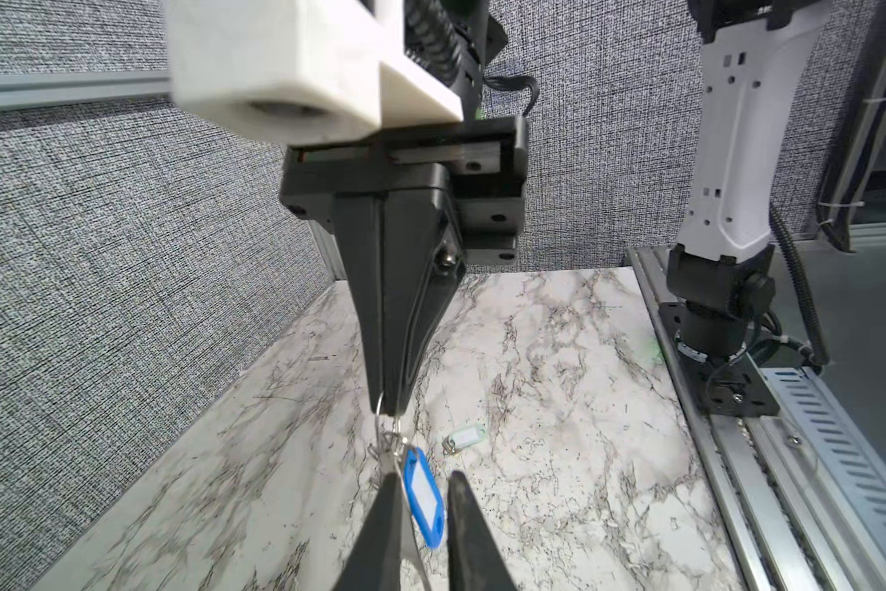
Distance from the fingertips to the tag at <425, 498>: sixty-two millimetres.
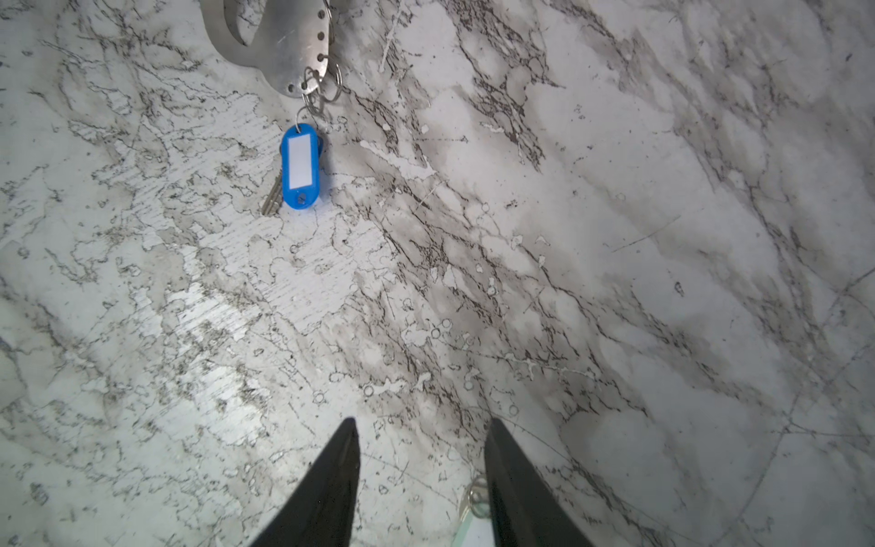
Distance from the fingertips to the blue tag: one hundred fifty millimetres.
